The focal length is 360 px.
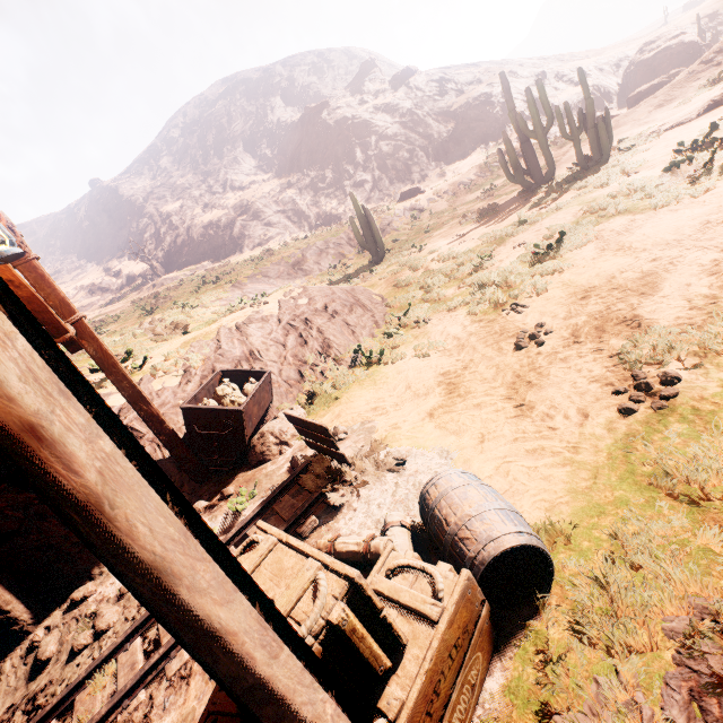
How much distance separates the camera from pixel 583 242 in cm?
855

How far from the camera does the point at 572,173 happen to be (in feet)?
54.1

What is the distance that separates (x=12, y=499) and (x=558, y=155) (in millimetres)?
31659

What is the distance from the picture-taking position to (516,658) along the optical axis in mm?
2229

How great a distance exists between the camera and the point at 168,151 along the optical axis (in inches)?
3081

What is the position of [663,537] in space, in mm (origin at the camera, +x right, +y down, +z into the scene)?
(2065, 1201, 2471)

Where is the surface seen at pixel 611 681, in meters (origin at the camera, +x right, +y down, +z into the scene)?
(1.31, 1.67, 1.89)

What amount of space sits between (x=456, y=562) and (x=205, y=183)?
77429 mm

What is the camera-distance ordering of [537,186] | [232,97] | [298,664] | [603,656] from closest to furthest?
[298,664]
[603,656]
[537,186]
[232,97]

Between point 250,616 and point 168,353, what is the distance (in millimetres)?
8431

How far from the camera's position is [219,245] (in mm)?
51562

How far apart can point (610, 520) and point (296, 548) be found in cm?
239

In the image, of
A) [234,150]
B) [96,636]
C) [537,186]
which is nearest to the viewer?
[96,636]

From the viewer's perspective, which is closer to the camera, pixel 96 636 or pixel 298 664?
pixel 298 664

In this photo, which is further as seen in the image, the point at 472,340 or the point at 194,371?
the point at 194,371

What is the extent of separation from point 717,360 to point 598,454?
5.89 feet

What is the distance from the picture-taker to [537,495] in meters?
3.34

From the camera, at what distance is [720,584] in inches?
81.1

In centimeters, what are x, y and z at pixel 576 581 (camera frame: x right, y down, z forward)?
(148, 151, 249)

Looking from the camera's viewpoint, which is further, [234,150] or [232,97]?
[232,97]

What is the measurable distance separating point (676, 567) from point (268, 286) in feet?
77.1

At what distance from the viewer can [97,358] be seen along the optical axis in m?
5.15

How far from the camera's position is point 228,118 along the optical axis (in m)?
72.8
